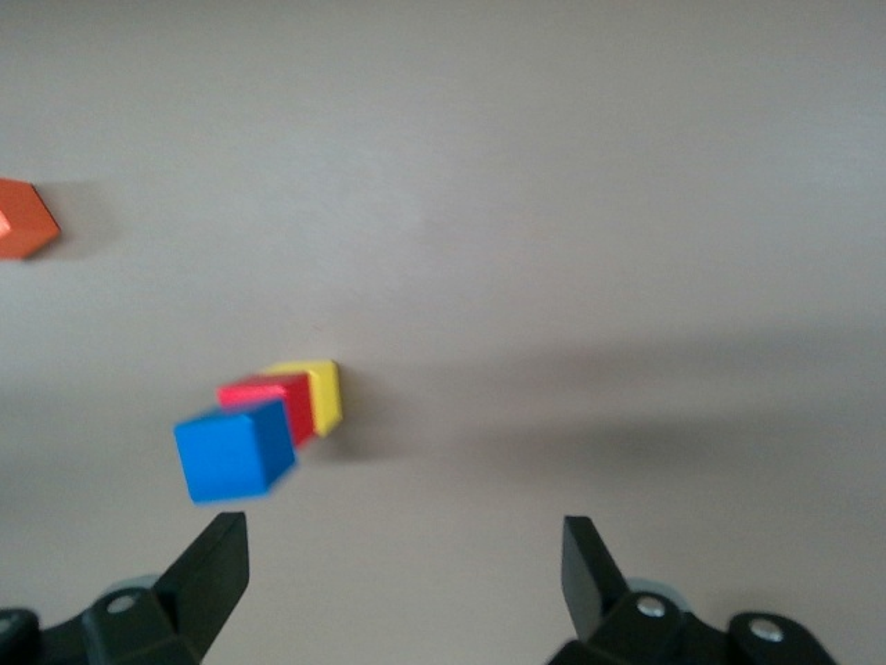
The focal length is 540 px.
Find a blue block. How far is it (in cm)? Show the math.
Pixel: (236, 450)
Endpoints: (183, 465), (290, 440)
Size in the image = √((290 − 183)² + (465 − 440)²) = 110 px
Physical size ≈ 6.2 cm
Distance = focal length × physical size ÷ size in the image = 540 × 6.2 ÷ 110 = 30.4 cm
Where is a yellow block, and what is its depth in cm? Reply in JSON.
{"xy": [321, 373], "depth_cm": 41.8}
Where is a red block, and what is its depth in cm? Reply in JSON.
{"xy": [291, 388], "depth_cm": 35.9}
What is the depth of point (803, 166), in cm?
39.6
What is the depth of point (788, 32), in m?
0.387
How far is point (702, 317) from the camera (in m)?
0.418
